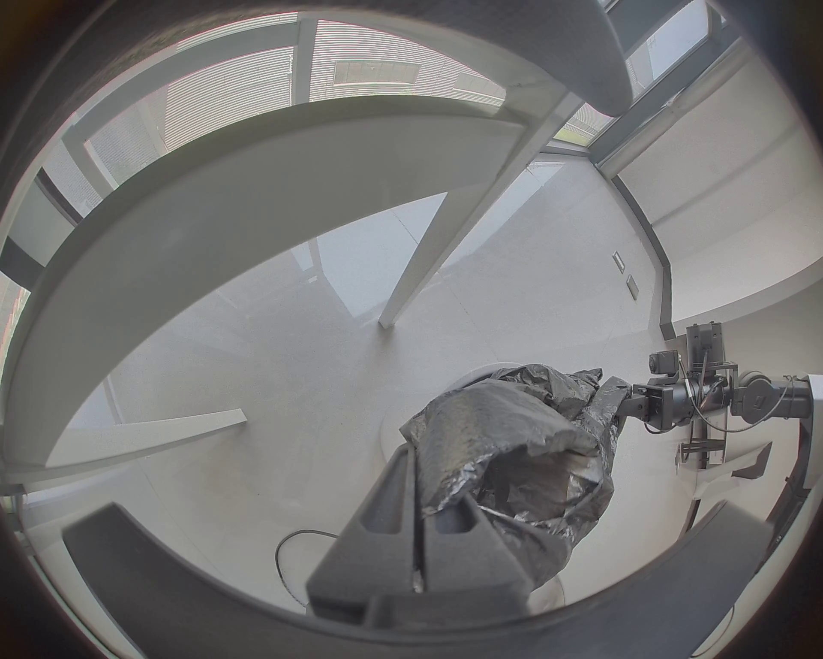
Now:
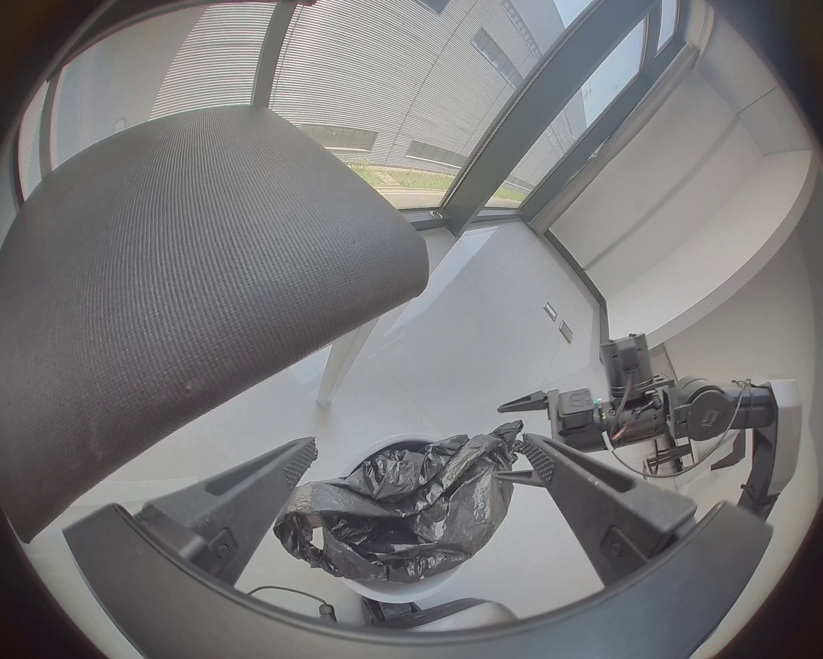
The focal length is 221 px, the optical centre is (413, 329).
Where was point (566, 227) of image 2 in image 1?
[636, 176]
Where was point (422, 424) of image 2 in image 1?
[489, 361]
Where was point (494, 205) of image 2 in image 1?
[561, 138]
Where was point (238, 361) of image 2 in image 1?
moved
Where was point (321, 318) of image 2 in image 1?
moved
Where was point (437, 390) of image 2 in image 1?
[506, 325]
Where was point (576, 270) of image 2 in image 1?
[643, 225]
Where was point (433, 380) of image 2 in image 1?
[503, 314]
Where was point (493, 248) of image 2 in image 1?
[561, 184]
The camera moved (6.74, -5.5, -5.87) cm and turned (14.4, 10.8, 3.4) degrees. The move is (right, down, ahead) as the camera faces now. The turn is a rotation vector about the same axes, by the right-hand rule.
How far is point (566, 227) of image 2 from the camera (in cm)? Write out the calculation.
In image 1: (636, 176)
Lens distortion: too large to triangulate
Depth ≈ 200.8 cm
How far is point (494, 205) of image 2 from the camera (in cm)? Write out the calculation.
In image 1: (561, 138)
Lens distortion: too large to triangulate
Depth ≈ 158.2 cm
